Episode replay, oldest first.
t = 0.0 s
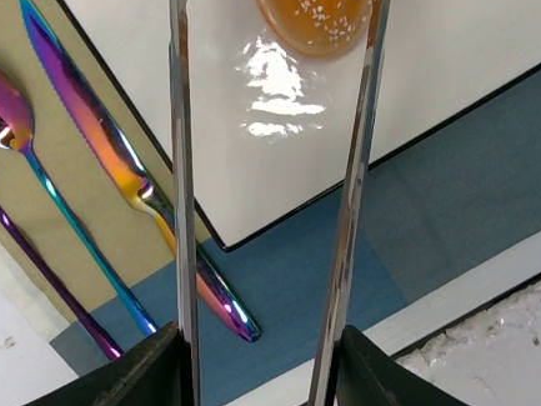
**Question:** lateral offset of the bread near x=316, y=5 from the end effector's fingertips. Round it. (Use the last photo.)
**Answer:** 2 centimetres right

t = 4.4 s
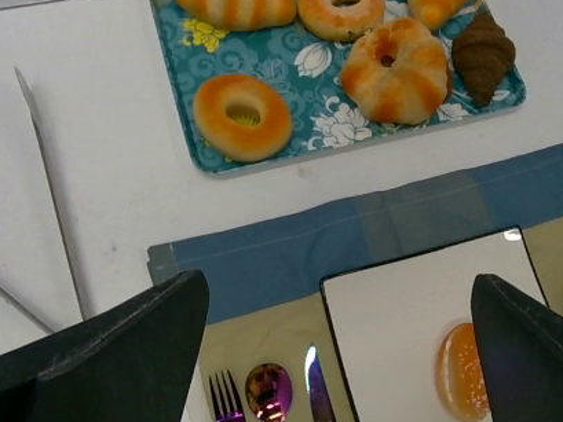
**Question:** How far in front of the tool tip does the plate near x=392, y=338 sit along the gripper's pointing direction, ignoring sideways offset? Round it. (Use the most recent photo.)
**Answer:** 15 centimetres

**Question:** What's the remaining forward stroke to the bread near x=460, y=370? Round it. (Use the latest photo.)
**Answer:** 11 centimetres

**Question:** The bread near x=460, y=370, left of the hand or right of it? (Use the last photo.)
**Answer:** Right

